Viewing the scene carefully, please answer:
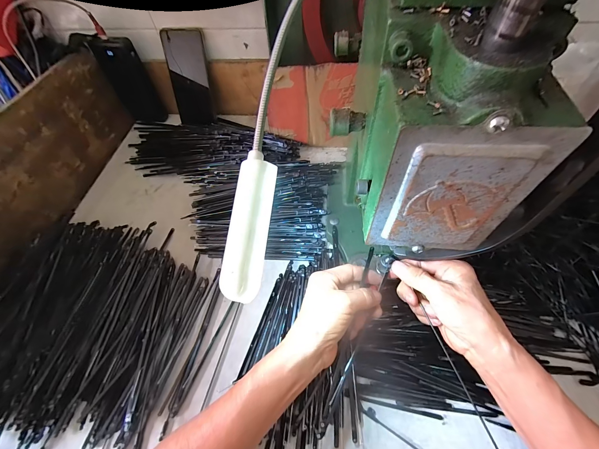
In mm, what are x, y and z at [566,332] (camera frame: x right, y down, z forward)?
(311, 126, 317)

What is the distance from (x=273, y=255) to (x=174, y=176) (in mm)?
254

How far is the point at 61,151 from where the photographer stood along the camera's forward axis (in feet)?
1.45

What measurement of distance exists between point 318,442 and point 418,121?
306mm

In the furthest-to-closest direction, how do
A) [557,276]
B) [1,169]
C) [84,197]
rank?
[84,197]
[1,169]
[557,276]

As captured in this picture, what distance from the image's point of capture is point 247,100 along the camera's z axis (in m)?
0.56

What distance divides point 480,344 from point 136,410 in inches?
13.55

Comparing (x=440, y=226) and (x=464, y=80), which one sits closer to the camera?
(x=464, y=80)

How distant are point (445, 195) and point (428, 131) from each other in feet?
0.16

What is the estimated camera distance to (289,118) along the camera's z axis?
48.2cm

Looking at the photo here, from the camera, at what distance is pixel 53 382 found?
286 mm

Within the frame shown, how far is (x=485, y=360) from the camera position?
240 millimetres

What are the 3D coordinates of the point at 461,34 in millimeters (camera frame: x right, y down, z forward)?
(81, -95, 137)

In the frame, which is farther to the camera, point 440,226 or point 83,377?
point 83,377

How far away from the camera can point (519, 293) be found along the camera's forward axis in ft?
1.11

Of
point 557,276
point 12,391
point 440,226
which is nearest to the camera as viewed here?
point 440,226

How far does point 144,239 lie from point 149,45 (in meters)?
0.36

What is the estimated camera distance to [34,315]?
324 millimetres

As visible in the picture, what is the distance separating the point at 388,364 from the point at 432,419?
0.06 m

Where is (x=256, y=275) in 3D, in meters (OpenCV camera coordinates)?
(-0.024, 0.029, 0.152)

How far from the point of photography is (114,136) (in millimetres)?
544

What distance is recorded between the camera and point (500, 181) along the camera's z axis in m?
0.16

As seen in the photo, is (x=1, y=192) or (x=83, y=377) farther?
(x=1, y=192)
